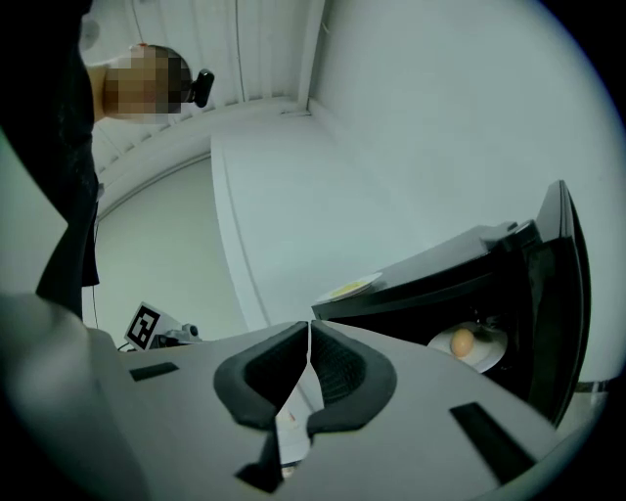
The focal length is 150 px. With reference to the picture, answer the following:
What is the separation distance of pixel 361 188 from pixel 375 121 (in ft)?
1.54

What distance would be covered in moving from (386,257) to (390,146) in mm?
696

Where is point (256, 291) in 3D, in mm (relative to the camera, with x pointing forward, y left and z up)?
(702, 283, -210)

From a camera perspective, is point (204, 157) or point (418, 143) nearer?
point (418, 143)

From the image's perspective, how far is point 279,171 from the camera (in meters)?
0.96

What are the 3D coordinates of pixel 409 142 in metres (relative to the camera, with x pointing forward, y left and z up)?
(0.623, -0.528, 0.588)

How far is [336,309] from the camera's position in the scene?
0.883 feet

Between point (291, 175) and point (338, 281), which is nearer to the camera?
point (338, 281)

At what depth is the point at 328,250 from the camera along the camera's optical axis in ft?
2.70

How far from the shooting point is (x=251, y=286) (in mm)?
697

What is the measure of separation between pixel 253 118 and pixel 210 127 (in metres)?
0.44

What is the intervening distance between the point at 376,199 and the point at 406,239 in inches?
13.94

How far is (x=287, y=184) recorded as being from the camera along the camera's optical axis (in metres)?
0.93

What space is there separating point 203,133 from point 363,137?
4.702 feet

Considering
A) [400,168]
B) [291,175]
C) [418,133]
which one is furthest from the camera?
[291,175]

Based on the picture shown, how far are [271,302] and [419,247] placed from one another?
911 mm

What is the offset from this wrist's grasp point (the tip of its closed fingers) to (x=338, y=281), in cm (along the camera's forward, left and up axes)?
(67.0, -14.5, -11.9)

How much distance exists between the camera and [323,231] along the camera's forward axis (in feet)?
2.81

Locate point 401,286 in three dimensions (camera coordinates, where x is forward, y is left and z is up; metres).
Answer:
(0.172, -0.114, -0.048)

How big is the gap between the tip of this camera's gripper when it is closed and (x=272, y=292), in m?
0.66

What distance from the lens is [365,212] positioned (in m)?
0.94

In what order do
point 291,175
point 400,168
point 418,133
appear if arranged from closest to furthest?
point 418,133, point 400,168, point 291,175

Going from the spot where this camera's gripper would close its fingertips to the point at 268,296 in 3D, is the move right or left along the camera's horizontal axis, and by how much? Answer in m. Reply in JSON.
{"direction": "left", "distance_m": 0.216}

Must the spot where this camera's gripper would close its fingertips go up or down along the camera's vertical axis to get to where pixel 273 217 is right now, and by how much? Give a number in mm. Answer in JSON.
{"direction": "up", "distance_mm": 238}

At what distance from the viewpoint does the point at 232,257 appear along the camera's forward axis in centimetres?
72.7

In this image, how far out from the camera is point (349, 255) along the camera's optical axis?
0.83 m

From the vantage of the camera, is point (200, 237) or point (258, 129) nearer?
point (200, 237)
